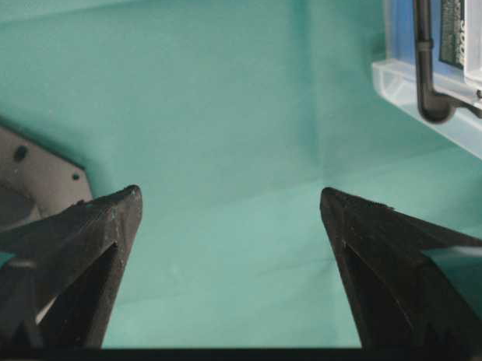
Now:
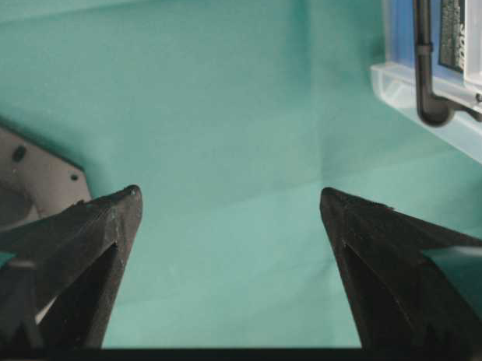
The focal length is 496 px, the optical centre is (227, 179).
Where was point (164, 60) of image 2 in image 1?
[164, 59]
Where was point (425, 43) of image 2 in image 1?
[425, 39]
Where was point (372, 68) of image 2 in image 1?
[373, 65]
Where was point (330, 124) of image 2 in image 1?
[331, 123]
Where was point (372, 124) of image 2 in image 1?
[373, 123]
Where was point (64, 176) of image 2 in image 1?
[65, 175]
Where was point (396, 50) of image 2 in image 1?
[397, 47]
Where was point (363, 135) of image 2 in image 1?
[364, 134]
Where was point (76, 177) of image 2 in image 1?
[77, 177]
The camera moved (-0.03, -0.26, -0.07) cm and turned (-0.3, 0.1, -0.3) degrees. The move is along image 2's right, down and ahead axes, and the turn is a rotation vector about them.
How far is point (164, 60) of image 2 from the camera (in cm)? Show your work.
In image 1: (164, 59)
Lens distortion: small
With the camera's turn undone = (164, 59) rotated by (0.3, -0.1, 0.3) degrees = (164, 56)
Parallax in y = 56 - 60 = -4 px, too small to triangulate
Estimated depth ≈ 36.1 cm
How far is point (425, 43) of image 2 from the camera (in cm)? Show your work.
In image 1: (425, 39)
Lens distortion: small
With the camera's turn undone = (425, 39) rotated by (0.3, -0.1, 0.3) degrees = (425, 37)
Parallax in y = 37 - 43 = -6 px, too small to triangulate
Estimated depth ≈ 28.1 cm
